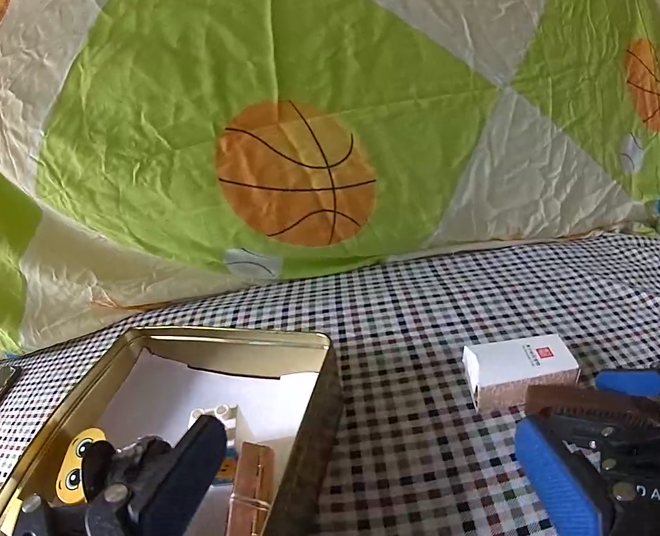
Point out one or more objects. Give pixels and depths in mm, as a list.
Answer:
- gold tin (299,499): 142 mm
- copper bar (248,516): 118 mm
- comb (591,405): 158 mm
- basketball-print sheet (294,156): 331 mm
- white box (520,374): 193 mm

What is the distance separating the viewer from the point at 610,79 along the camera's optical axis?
31.7cm

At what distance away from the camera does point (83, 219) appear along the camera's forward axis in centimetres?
32.9

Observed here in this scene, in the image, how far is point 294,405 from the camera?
0.755 feet

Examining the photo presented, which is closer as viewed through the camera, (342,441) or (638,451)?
(638,451)

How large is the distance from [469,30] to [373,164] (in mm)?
193

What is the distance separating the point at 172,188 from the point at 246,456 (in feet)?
0.90

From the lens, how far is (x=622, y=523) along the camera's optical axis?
0.04 metres

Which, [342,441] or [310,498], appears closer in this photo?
[310,498]

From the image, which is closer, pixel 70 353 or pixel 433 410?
pixel 433 410

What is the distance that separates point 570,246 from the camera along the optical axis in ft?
1.28

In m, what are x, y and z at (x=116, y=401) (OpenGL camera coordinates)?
(-0.185, -0.104, -0.242)

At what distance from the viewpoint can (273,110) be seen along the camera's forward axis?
1.018 feet

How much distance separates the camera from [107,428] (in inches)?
8.57

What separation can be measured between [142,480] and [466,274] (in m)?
0.37

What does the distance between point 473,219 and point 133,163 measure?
0.38 m

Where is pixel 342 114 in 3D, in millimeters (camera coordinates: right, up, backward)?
(9, 151, -321)

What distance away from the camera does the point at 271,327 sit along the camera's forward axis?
338mm
